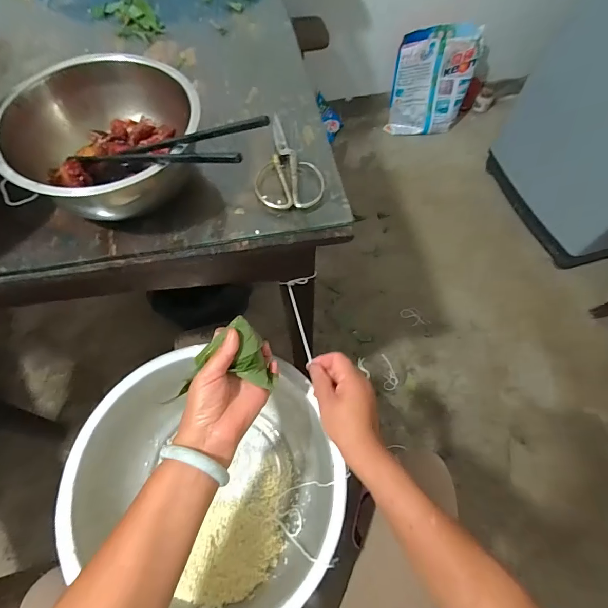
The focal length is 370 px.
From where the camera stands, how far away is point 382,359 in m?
1.163

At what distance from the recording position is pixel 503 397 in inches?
42.23

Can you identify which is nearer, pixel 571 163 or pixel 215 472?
pixel 215 472

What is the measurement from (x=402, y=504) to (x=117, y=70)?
529 millimetres

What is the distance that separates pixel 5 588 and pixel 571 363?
1556 mm

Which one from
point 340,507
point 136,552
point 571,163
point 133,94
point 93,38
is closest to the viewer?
point 136,552

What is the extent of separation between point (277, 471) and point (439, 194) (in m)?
1.318

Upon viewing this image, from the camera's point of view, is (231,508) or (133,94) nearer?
(133,94)

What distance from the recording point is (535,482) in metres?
1.020

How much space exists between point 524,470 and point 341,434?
0.894 metres

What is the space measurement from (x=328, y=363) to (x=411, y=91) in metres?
1.420

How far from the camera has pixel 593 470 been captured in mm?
1004

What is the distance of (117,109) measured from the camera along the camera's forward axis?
403mm

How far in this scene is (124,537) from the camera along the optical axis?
317mm

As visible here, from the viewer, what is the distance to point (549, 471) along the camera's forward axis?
1.018 metres

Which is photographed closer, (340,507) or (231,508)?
(340,507)

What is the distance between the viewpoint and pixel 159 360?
547mm

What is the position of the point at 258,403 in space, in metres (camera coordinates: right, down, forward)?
(-0.052, 0.111, 0.415)

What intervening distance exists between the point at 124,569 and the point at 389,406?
2.967 ft

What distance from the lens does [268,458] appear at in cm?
58.4

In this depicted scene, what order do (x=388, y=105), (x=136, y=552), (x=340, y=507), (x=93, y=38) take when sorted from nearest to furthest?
(x=136, y=552) → (x=340, y=507) → (x=93, y=38) → (x=388, y=105)

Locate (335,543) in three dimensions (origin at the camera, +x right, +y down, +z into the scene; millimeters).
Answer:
(37, 288, 446)

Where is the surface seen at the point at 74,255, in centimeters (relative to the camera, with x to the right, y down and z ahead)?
(-23.6, -4.9, 38.0)
